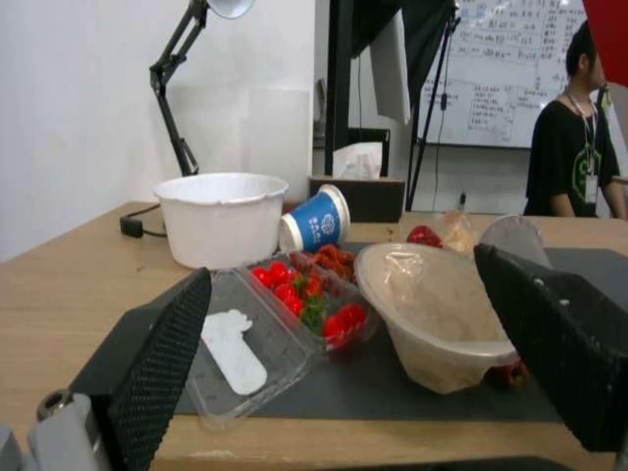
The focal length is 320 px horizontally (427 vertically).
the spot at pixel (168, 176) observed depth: 836 mm
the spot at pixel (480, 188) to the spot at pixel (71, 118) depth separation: 2184 mm
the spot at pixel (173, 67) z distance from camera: 653 mm
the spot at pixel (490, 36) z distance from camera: 2449 mm
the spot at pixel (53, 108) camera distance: 789 mm
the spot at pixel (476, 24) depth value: 2423 mm
